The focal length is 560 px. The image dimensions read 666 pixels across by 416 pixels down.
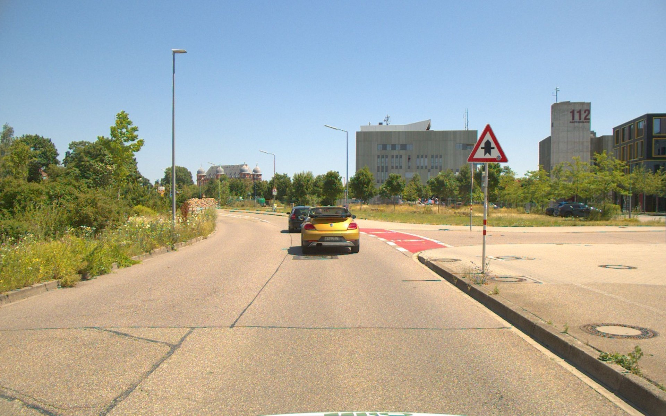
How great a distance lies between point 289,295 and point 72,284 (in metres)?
4.68

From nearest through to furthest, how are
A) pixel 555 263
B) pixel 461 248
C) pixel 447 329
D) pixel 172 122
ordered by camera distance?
pixel 447 329
pixel 555 263
pixel 461 248
pixel 172 122

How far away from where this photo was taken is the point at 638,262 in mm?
12859

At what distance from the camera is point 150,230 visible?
18.1 m

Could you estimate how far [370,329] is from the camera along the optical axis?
686cm

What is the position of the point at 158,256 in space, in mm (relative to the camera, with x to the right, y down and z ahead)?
(-5454, 1485, 16954)

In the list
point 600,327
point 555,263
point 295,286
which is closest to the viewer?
point 600,327

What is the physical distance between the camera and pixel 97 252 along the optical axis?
496 inches

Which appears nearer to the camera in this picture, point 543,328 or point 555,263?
point 543,328

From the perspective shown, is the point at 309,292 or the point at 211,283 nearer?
the point at 309,292

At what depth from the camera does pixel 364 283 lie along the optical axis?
35.0 ft

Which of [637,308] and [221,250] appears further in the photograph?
[221,250]

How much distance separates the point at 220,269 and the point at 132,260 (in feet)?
10.3

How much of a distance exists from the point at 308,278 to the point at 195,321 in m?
4.34

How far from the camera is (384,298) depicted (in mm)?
8932

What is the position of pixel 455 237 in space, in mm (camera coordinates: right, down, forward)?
(4990, 1338, 23835)

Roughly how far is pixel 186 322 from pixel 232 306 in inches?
46.2

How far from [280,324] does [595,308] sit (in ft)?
13.5

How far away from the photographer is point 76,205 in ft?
66.3

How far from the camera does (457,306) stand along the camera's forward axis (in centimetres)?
830

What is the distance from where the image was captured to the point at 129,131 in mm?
26630

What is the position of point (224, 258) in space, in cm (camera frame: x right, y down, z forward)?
(-323, 144, 1585)

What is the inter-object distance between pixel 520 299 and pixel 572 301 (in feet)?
2.28
